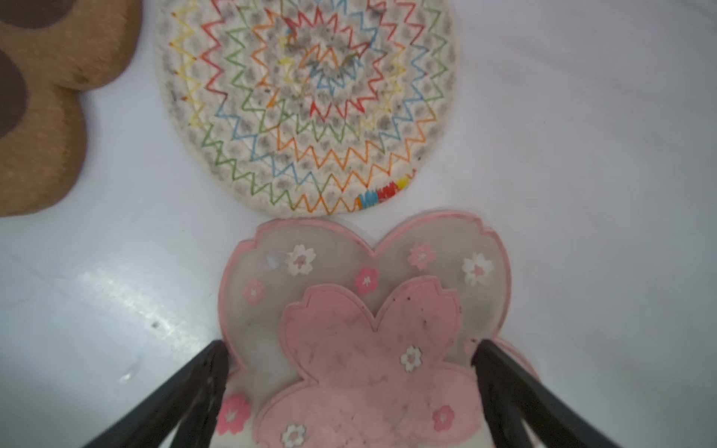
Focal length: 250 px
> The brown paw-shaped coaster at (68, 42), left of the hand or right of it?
left
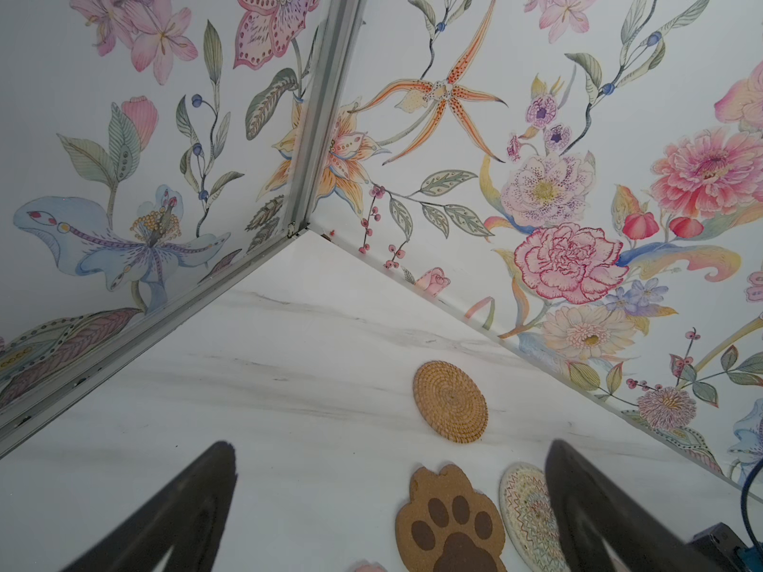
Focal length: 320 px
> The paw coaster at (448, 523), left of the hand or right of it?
right
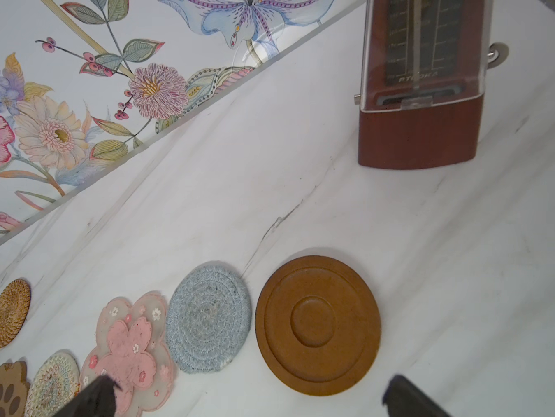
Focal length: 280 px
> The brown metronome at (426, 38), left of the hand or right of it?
right
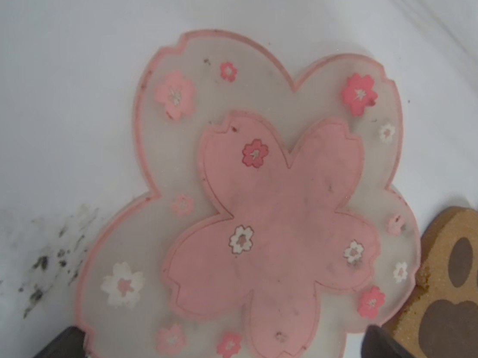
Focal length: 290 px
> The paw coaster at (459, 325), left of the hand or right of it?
right
